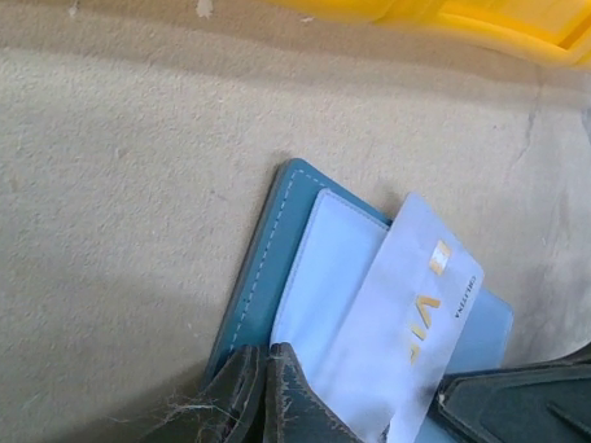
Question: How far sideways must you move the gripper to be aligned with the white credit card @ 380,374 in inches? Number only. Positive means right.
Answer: 1.4

